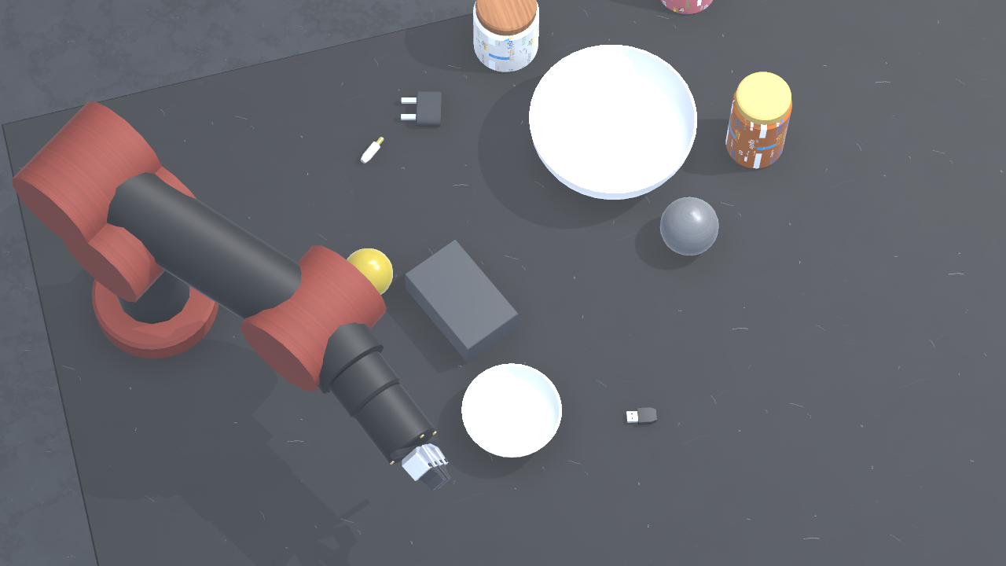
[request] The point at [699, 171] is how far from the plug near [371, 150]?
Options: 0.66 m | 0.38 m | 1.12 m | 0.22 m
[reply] 0.38 m
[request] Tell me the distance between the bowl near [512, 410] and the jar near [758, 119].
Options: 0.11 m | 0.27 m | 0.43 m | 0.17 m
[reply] 0.43 m
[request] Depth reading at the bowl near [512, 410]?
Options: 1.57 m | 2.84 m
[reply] 2.84 m
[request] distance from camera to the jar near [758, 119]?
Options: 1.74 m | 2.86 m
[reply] 2.86 m
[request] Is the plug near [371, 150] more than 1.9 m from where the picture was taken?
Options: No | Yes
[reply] Yes
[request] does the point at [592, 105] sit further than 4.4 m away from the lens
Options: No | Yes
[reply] No
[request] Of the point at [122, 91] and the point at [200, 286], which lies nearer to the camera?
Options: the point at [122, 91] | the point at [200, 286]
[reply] the point at [200, 286]
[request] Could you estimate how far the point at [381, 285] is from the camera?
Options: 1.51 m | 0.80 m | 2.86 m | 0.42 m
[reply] 2.86 m
